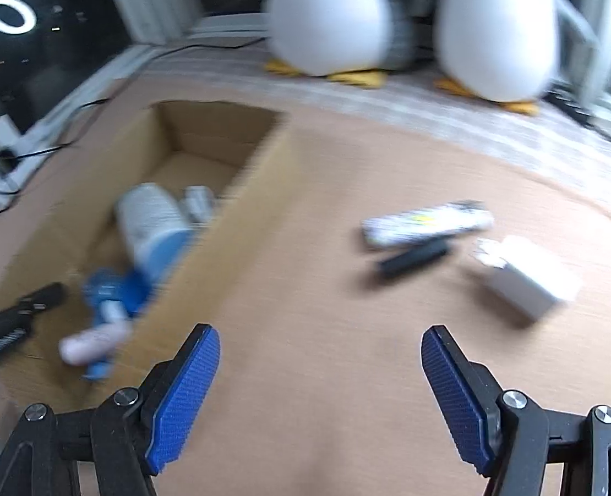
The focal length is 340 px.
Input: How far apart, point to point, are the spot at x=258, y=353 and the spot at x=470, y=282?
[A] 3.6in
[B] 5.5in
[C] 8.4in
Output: B
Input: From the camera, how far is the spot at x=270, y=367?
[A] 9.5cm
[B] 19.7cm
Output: B
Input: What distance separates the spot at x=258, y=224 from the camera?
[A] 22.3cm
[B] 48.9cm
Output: A
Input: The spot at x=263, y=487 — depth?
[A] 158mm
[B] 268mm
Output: A
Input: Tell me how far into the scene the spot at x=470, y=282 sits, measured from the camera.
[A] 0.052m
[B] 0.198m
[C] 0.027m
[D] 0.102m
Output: B
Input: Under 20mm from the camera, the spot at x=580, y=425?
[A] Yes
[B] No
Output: B
